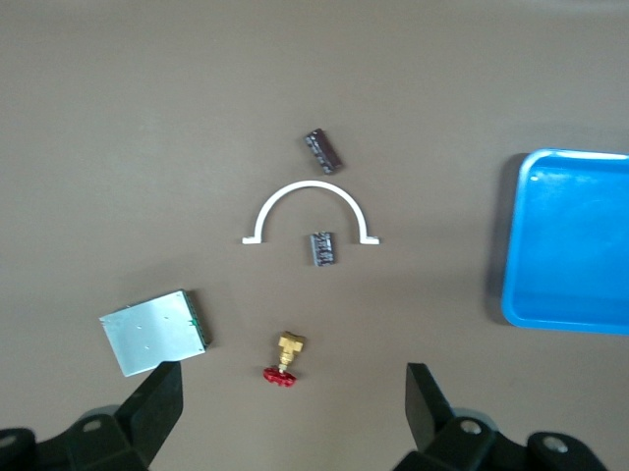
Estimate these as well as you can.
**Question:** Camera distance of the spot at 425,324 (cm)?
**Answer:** Around 59.7 cm.

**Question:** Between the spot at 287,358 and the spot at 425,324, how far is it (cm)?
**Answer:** Looks like 22.0 cm.

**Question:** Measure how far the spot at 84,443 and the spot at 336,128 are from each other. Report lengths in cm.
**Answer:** Somewhere around 51.9 cm.

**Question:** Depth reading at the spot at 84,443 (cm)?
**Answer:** 9.7 cm, roughly.

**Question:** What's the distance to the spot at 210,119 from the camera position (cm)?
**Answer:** The spot at 210,119 sits about 55.9 cm away.

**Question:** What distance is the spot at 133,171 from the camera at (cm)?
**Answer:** The depth is 56.7 cm.

